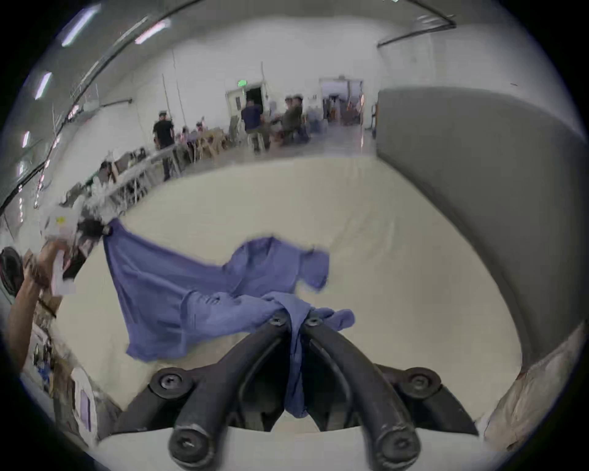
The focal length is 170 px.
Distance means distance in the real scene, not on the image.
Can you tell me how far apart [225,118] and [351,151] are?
198.28 inches

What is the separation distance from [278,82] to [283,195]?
6.55 m

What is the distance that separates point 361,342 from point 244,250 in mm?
362

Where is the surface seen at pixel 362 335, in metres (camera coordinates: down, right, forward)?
(0.198, 0.136, 0.294)

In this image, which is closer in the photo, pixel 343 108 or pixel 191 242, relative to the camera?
pixel 191 242

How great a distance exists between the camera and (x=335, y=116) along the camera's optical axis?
5.58 m

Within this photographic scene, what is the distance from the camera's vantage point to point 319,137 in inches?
196.11

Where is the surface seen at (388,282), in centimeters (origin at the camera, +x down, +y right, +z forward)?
(11.5, 23.0, 37.8)

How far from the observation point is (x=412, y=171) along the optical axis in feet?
2.27

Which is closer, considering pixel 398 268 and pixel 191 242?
pixel 398 268

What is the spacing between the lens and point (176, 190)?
1073 millimetres

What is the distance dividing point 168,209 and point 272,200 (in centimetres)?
65.2

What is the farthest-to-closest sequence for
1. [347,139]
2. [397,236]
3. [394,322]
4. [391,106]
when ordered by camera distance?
[347,139], [391,106], [397,236], [394,322]

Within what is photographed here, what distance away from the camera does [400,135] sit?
72.8cm

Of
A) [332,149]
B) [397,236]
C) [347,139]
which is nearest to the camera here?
[397,236]

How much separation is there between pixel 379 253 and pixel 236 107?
7.10 m

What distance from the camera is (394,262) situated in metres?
0.42

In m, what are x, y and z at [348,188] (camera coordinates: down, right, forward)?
(-0.220, 0.252, 0.774)

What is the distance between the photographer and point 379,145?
99.5 cm

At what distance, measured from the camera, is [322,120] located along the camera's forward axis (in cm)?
563.7

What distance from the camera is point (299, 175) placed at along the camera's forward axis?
95.9cm

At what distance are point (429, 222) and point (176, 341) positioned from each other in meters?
0.83

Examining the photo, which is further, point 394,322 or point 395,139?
point 395,139
